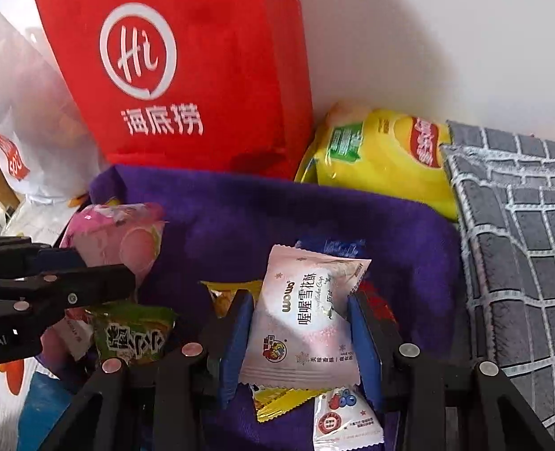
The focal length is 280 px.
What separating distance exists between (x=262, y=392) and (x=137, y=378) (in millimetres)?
89

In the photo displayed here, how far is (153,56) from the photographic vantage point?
15.7 centimetres

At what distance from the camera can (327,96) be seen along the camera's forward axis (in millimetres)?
268

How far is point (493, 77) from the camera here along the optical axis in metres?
0.185

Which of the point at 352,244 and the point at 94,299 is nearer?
the point at 94,299

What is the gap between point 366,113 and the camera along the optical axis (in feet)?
0.777

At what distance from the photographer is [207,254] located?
0.218m

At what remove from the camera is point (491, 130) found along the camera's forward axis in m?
0.188

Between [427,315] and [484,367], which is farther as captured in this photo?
[427,315]

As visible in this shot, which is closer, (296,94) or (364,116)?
(296,94)

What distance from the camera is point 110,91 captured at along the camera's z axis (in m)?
0.193

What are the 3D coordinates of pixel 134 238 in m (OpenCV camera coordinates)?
(-0.104, 0.009, 0.180)

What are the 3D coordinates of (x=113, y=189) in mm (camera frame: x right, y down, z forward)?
(-182, -40, 264)

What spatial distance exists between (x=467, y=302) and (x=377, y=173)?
122mm

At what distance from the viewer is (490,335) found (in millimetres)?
103

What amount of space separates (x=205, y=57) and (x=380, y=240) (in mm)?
177

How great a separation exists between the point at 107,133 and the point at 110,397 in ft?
0.889
